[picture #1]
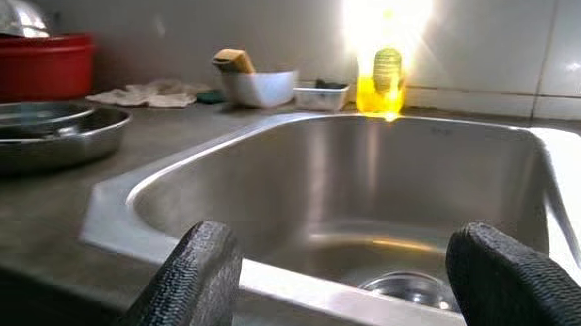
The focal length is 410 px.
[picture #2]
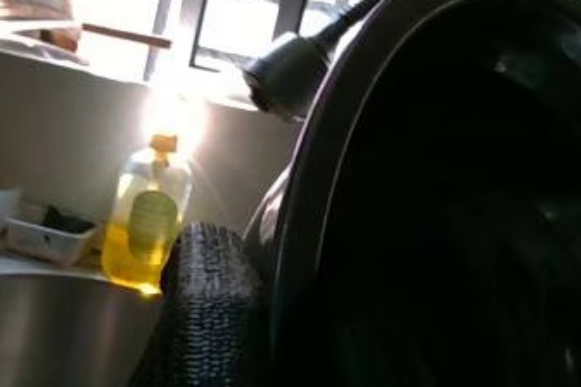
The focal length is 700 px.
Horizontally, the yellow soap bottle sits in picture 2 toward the left.
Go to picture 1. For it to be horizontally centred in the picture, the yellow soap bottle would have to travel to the left.
